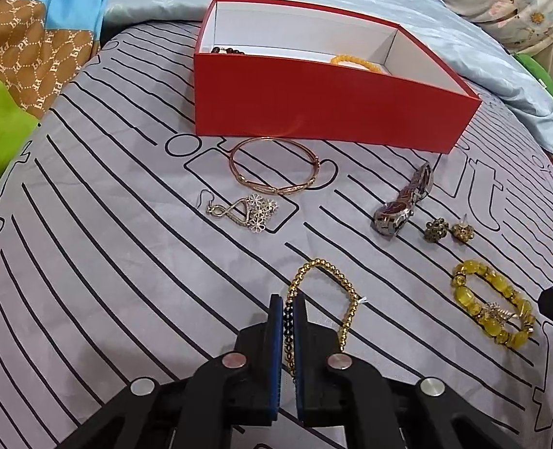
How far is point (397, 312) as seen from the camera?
0.505 ft

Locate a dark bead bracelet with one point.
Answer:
[229, 51]

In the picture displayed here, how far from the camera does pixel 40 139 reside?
18.0 cm

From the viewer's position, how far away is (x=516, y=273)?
18.2 centimetres

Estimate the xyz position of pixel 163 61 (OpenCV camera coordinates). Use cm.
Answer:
(-12.0, -17.1, 26.4)

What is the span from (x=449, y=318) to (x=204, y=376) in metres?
0.153

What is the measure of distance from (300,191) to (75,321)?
0.506 ft

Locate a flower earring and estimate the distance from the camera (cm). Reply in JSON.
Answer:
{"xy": [248, 211], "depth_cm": 17.6}

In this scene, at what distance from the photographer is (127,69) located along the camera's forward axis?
24.9 centimetres

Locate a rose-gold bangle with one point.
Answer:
(277, 165)

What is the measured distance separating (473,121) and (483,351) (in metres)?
0.293

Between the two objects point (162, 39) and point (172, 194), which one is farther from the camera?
point (162, 39)

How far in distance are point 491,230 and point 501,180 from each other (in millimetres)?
86

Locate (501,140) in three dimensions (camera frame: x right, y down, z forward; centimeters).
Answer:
(29.0, -11.0, 29.5)

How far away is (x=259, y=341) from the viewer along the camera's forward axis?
3.54 inches

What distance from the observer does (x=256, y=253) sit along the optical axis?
162 millimetres

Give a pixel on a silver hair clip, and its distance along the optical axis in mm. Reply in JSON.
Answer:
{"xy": [406, 204], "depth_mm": 183}

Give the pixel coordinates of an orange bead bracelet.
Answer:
(356,60)

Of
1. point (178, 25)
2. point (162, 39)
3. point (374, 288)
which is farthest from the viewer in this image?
point (178, 25)

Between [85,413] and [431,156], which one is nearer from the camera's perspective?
[85,413]

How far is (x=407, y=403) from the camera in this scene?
6.3cm

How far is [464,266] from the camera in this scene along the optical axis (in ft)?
0.578

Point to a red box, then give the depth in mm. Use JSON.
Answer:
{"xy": [326, 102], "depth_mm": 191}
